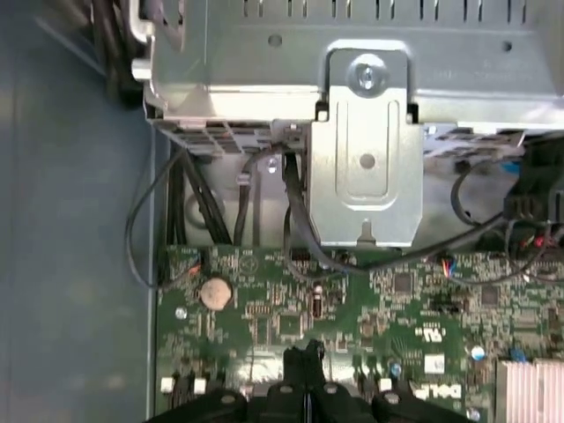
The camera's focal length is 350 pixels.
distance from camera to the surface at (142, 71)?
14.7 cm
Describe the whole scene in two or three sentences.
The camera looks down at the inside of an electronic device, with a silvery metal housing at the top and a circuit board below it. Black cables run between them, and a plain grey-blue surface lies to the left. Part of a black gripper reaches in from the bottom edge.
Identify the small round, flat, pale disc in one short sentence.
It looks like a coin cell battery.
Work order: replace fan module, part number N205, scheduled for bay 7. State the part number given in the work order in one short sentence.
The part number is N205.
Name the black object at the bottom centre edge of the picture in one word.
Gripper
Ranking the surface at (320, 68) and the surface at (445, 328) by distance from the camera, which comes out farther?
the surface at (445, 328)
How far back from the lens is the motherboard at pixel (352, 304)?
23.0 cm
